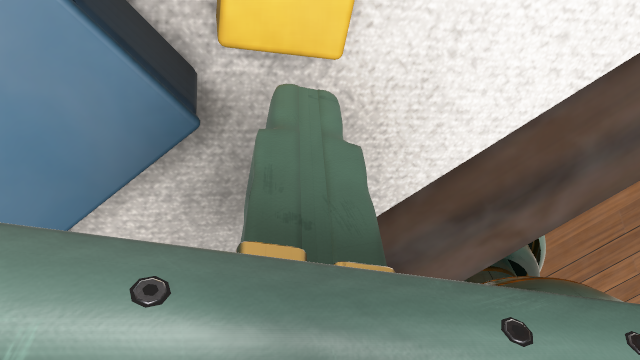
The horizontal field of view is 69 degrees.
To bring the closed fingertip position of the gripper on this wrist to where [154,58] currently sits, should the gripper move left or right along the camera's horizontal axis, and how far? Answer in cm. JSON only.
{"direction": "left", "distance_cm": 4.8}

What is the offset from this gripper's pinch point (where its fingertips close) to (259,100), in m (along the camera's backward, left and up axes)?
(-0.051, 0.020, 0.013)

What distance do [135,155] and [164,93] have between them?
0.082 ft

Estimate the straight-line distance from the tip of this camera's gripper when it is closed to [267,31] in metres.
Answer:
0.031

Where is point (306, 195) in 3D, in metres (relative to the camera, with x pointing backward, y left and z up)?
(-0.102, 0.003, -0.003)

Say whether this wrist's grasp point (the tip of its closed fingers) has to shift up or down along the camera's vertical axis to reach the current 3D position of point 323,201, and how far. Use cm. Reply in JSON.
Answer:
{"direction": "down", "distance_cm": 2.6}

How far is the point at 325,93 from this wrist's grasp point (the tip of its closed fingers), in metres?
0.013

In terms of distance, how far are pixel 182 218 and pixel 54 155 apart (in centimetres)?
8.6

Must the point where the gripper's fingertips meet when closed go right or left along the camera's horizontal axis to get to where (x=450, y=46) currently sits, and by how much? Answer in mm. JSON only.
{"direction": "right", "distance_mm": 63}

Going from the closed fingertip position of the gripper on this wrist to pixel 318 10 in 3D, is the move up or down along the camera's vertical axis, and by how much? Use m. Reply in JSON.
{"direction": "up", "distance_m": 0.035}

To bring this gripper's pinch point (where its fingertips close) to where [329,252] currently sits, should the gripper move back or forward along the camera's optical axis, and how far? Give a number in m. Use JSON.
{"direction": "back", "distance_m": 0.061}

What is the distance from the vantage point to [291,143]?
11.5 cm

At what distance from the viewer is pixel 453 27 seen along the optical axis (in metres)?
0.200

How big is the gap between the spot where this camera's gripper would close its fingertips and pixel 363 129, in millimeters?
75

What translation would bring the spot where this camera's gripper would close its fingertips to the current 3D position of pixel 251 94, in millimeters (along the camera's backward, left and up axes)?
(-49, 23, 15)

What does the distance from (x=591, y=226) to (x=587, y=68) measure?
1507mm

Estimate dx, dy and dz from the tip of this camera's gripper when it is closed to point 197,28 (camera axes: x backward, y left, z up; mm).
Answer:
(-28, 41, 37)

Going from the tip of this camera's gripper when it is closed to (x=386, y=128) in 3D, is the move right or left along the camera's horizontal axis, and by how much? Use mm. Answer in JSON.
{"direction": "right", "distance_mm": 38}

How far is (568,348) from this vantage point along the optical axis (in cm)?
6.7

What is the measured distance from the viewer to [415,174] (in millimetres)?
244
